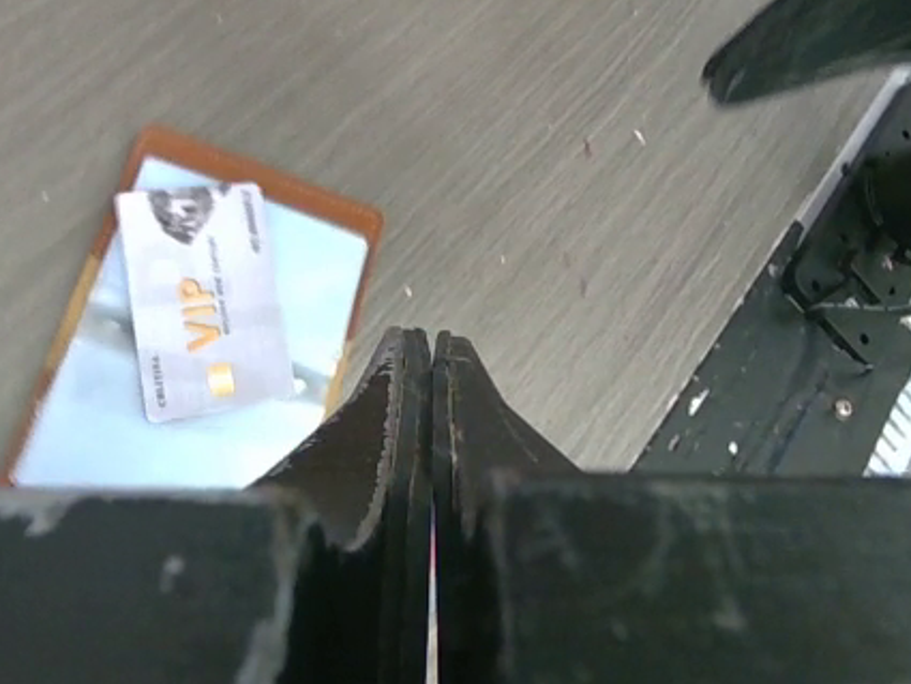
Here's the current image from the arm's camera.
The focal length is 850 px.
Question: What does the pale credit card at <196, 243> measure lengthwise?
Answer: Approximately 8.6 cm.

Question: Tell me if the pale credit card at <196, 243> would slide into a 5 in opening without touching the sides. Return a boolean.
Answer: True

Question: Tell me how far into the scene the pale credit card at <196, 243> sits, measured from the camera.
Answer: Approximately 31.9 cm.

